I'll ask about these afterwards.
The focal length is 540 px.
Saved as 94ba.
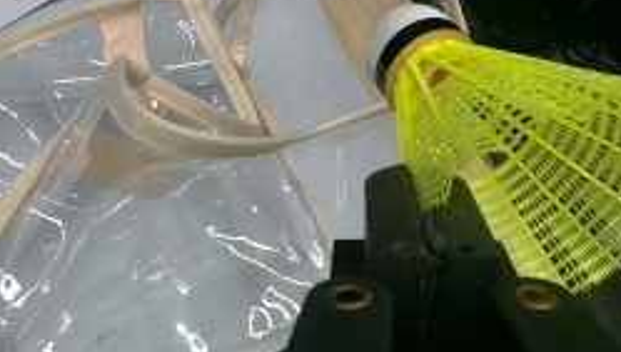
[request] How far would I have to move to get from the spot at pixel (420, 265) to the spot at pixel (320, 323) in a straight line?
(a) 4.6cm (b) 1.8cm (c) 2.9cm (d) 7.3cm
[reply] b
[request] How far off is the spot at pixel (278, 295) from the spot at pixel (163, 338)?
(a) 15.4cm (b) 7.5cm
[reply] b
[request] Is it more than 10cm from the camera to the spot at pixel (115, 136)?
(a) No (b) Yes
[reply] b
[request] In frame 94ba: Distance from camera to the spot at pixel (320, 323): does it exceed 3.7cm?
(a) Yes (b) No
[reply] a
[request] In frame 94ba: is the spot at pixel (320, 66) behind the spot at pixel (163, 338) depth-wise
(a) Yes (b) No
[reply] a
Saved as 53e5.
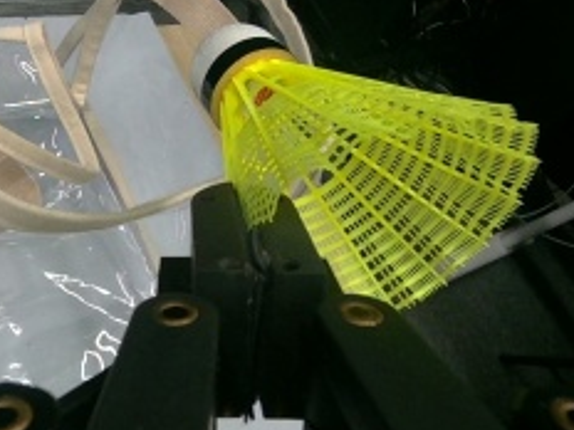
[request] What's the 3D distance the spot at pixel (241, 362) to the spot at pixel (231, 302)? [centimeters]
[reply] 0.9cm
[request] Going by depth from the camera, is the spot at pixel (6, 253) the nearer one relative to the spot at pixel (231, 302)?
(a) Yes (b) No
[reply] b
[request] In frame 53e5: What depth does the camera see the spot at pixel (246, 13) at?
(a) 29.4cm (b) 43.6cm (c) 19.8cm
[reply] a
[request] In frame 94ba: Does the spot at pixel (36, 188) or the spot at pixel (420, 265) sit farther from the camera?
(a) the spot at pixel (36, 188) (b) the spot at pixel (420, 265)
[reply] a
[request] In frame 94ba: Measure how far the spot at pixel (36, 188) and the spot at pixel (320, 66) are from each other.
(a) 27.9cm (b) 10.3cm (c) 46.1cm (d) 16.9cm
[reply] a
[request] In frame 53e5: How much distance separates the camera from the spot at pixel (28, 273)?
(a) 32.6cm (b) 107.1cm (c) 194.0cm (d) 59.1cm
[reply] a
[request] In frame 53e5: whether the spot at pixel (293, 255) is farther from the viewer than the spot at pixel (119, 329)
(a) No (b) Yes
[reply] a
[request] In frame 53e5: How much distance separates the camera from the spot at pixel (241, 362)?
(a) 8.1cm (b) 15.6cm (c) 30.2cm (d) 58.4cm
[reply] a
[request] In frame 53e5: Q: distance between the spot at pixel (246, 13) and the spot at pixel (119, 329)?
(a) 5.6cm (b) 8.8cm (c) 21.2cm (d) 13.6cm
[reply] c
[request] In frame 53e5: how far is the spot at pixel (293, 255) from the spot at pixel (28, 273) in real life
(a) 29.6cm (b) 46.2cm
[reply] a
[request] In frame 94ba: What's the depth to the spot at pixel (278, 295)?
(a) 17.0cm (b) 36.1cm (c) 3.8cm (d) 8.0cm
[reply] b
